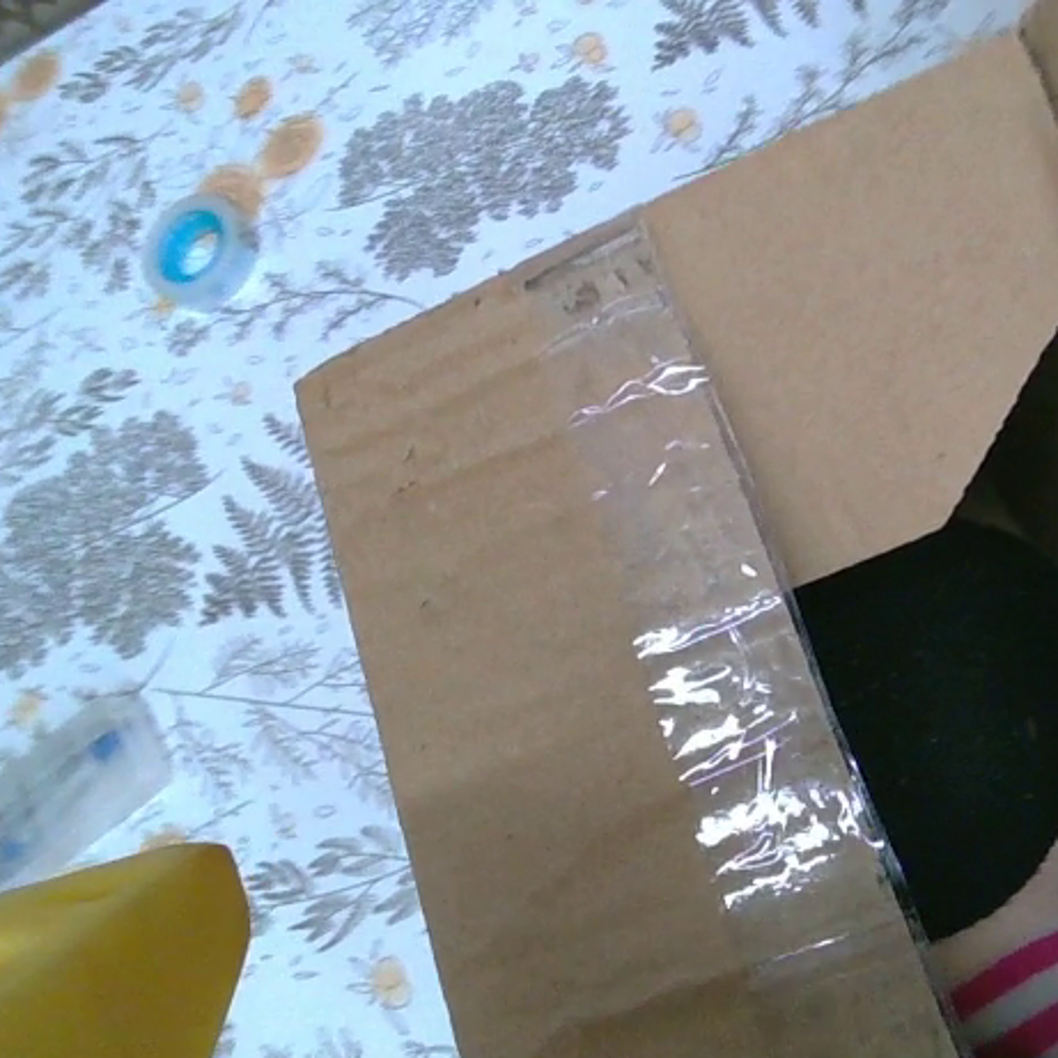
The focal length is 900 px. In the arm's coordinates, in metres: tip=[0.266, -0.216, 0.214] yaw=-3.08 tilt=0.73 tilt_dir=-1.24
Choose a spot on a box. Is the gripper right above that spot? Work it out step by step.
Box: at (870, 281)
Where the gripper would land: (732, 853)
Gap right in the picture ≈ 0.025 m
Gap up in the picture ≈ 0.086 m
Picture right, in the arm's axes = (cos(yaw), sin(yaw)) = (cos(-3.08), sin(-3.08)) = (-0.998, -0.062)
Picture up, in the arm's axes = (-sin(yaw), cos(yaw)) = (0.062, -0.998)
Move = gap right × picture right + gap up × picture up = 0.025 × (-0.998, -0.062) + 0.086 × (0.062, -0.998) = (-0.020, -0.087) m
Goal = tip + move = (0.266, -0.216) + (-0.020, -0.087) = (0.246, -0.303) m
Distance to move = √((-0.020)² + (-0.087)²) = 0.089 m
Lined up (within 0.02 m)? 0.089 ≥ 0.02, so no
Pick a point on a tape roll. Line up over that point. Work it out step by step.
Tape roll: at (203, 239)
Where the gripper would land: (732, 853)
Gap right in the picture ≈ -0.256 m
Gap up in the picture ≈ 0.243 m
Picture right, in the arm's axes = (cos(yaw), sin(yaw)) = (cos(-3.08), sin(-3.08)) = (-0.998, -0.062)
Picture up, in the arm's axes = (-sin(yaw), cos(yaw)) = (0.062, -0.998)
Move = gap right × picture right + gap up × picture up = -0.256 × (-0.998, -0.062) + 0.243 × (0.062, -0.998) = (0.271, -0.227) m
Goal = tip + move = (0.266, -0.216) + (0.271, -0.227) = (0.537, -0.443) m
Distance to move = √(0.271² + (-0.227)²) = 0.354 m
Lined up to begin with (within 0.02 m)? 0.354 ≥ 0.02, so no
